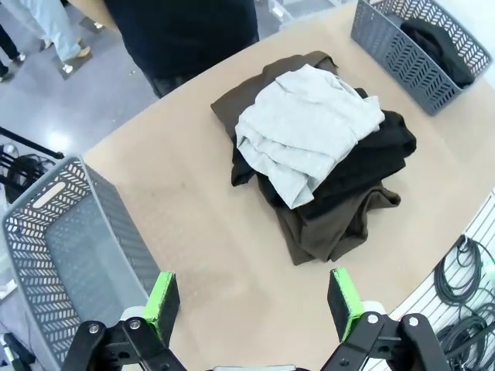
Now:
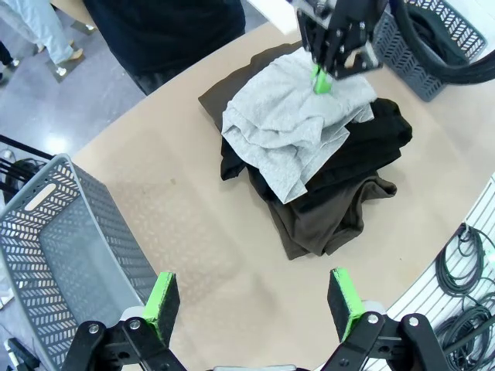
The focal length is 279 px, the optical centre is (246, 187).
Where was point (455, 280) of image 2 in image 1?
[452, 289]
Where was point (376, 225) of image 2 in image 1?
[380, 233]
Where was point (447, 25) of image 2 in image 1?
[454, 41]
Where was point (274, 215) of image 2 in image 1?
[282, 221]
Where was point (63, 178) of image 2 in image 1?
[73, 178]
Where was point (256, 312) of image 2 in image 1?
[260, 315]
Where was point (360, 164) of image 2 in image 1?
[367, 175]
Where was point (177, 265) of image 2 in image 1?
[184, 266]
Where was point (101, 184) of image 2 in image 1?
[111, 185]
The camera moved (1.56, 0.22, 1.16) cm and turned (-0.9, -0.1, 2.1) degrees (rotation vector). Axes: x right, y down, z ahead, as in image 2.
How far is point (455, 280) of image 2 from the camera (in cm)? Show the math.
Same point in image 1: (452, 289)
Lens distortion: too large to triangulate
Depth ≈ 52.9 cm
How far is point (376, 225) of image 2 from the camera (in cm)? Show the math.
Same point in image 1: (380, 233)
Lens distortion: too large to triangulate
Depth ≈ 44.2 cm
